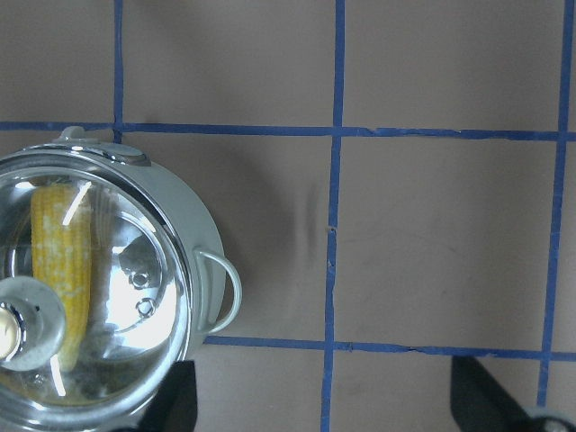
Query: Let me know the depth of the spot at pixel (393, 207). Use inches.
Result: roughly 17.8 inches
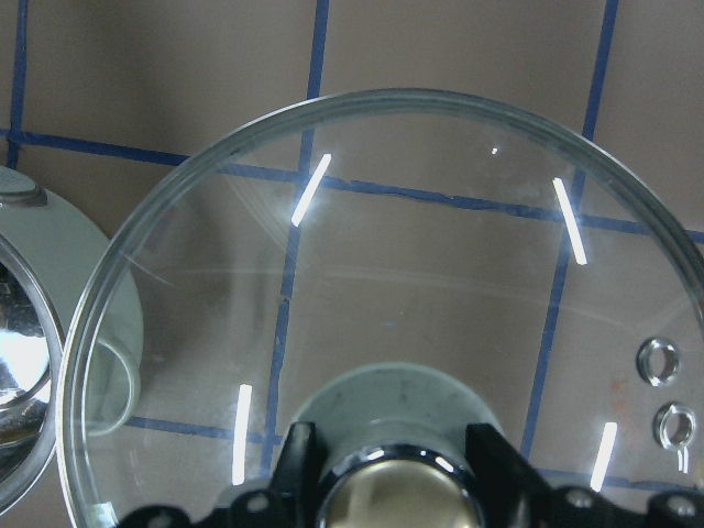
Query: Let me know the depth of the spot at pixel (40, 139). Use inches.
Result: roughly 16.7 inches
